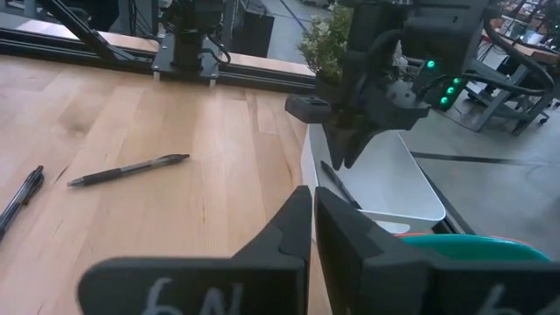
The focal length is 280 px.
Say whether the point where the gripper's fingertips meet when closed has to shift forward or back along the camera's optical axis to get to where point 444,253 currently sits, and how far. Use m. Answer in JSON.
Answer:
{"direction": "forward", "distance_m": 0.145}

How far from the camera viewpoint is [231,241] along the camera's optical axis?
1.019 ft

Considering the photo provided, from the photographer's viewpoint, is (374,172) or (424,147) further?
(424,147)

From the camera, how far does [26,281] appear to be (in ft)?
0.770

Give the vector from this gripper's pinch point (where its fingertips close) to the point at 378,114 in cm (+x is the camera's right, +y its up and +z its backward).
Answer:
(10.0, 6.6, -20.8)

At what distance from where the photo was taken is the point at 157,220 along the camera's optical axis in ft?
1.010

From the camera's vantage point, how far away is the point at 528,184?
2191 mm

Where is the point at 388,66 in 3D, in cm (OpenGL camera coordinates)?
(12.2, 10.2, -32.0)

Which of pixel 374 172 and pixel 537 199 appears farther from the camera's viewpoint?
pixel 537 199

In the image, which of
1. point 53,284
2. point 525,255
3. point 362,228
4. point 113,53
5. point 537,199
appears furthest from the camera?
point 537,199

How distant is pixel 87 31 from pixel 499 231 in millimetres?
2119

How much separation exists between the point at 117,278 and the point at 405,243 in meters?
0.059

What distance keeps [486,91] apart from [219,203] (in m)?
3.417

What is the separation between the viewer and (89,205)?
303 mm

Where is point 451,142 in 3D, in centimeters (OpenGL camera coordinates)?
(149.0, 12.4, -244.3)

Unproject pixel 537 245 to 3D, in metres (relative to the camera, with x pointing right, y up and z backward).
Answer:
(1.518, -0.524, -1.656)

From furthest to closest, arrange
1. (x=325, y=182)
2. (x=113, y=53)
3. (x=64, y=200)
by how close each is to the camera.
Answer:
(x=113, y=53), (x=325, y=182), (x=64, y=200)

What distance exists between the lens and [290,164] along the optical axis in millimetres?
436

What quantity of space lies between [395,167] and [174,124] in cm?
34.1

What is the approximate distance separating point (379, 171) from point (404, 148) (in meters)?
0.061

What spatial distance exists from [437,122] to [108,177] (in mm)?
2944

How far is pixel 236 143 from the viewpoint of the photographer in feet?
1.460

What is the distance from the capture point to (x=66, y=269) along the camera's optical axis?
248mm

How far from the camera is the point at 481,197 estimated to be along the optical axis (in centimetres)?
190.1

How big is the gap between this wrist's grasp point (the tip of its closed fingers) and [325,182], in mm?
315

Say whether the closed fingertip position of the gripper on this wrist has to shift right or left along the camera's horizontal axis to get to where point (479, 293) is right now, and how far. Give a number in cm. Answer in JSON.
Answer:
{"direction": "right", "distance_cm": 1.6}

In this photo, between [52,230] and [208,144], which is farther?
[208,144]
